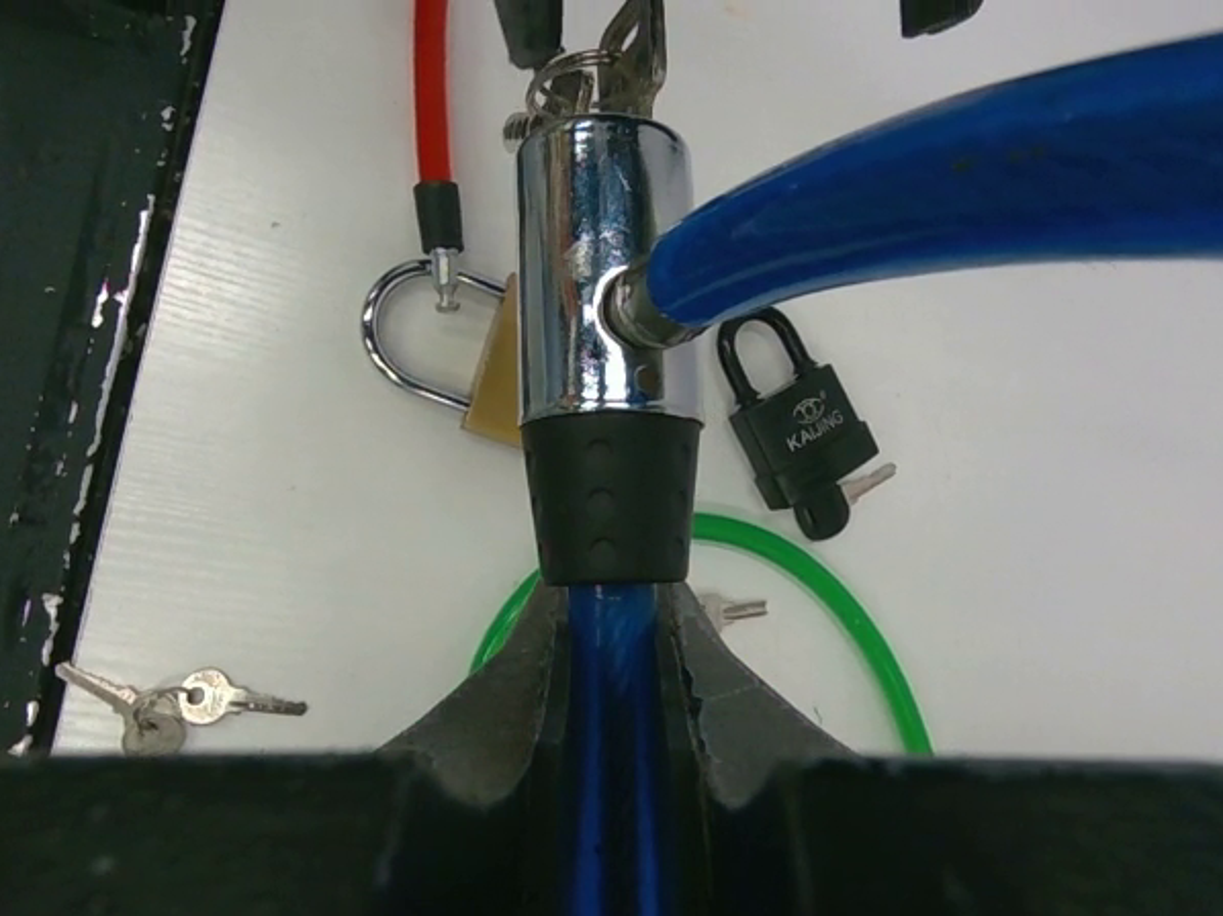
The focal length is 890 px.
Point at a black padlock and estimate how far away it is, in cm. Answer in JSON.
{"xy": [804, 438], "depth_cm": 38.6}
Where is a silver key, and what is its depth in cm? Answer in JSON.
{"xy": [215, 700], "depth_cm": 31.8}
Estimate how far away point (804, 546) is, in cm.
41.4
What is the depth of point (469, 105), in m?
0.36
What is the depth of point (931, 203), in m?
0.06
